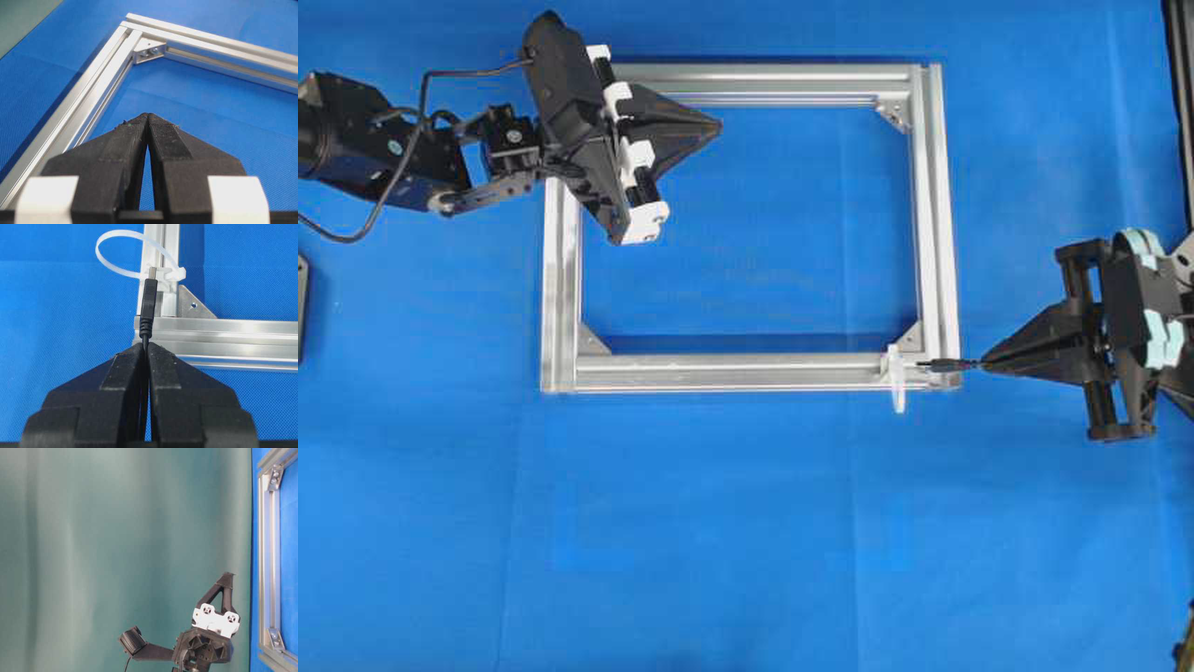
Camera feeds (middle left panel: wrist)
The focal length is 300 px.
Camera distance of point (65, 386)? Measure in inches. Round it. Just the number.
3
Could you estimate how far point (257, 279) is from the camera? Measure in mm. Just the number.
260
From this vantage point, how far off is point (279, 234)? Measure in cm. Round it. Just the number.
28
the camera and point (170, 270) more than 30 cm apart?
No
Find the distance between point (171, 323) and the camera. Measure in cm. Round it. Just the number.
22
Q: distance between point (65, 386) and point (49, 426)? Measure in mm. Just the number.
19
